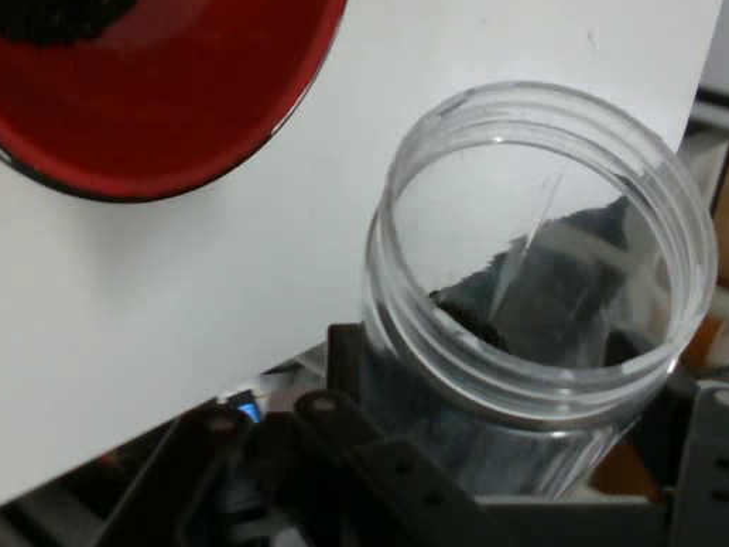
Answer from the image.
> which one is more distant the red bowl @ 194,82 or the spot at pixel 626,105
I'd go with the spot at pixel 626,105.
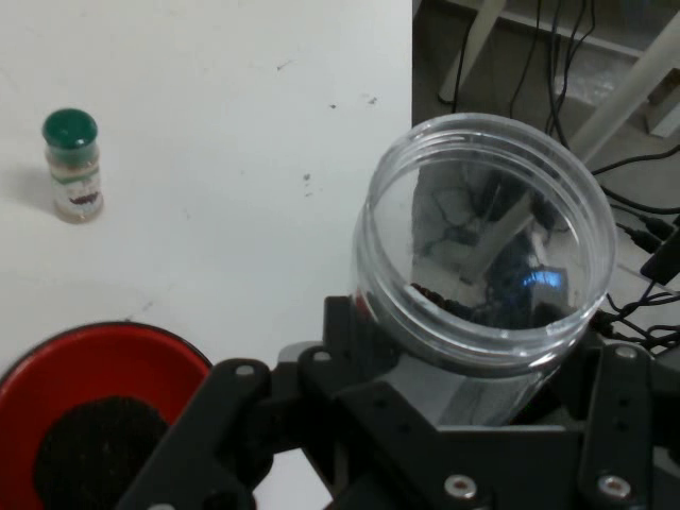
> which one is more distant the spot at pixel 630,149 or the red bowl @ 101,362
I'd go with the spot at pixel 630,149.
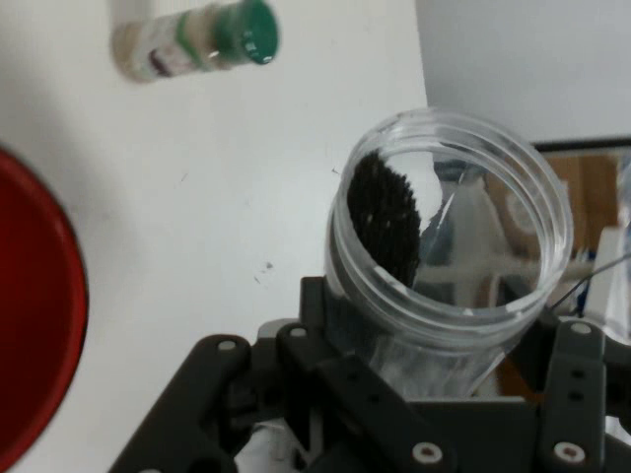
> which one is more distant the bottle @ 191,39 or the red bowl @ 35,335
I'd go with the bottle.
